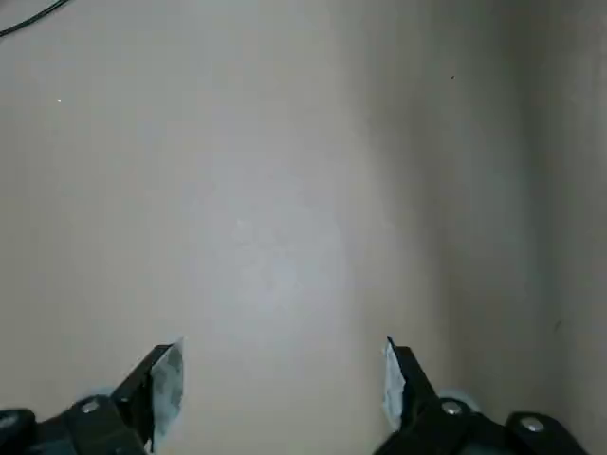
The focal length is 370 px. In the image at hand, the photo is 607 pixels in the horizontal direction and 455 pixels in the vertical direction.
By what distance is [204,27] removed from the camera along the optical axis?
1.605ft

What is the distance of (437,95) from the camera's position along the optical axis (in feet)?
1.594

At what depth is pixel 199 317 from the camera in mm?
587

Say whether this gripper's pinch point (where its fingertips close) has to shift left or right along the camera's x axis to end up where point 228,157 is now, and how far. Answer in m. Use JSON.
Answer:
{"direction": "left", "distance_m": 0.102}

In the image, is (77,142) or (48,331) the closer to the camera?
(77,142)

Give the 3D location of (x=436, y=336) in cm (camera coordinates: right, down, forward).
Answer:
(20.2, 15.9, 56.3)

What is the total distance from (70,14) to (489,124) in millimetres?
588

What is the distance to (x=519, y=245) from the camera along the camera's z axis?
0.522 m

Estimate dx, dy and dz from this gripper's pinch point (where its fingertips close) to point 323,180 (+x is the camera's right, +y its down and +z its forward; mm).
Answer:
(35, -125, 367)

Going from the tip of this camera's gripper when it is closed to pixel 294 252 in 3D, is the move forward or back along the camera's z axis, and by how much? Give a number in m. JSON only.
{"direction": "forward", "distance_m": 0.395}

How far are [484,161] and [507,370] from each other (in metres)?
0.326

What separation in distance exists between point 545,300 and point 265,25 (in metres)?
0.556

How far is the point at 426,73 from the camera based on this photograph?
48.1 centimetres

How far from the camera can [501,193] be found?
508mm

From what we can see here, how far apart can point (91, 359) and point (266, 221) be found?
39.4 cm

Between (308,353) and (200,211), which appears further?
(308,353)

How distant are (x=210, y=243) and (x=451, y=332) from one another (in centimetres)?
39.3

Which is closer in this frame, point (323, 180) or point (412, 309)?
point (323, 180)

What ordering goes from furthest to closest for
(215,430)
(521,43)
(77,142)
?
(215,430) > (77,142) > (521,43)

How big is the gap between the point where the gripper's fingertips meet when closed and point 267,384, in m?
0.495

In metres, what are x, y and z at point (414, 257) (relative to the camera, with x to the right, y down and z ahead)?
(0.161, 0.036, 0.538)

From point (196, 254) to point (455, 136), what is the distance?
40.9cm

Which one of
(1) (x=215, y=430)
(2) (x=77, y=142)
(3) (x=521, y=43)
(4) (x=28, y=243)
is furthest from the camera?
(1) (x=215, y=430)

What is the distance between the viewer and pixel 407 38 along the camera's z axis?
473 millimetres

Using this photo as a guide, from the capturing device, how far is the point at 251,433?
63.1 centimetres

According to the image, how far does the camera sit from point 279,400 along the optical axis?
611mm

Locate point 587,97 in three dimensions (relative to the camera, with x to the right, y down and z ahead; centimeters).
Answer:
(36.5, -17.5, 47.1)
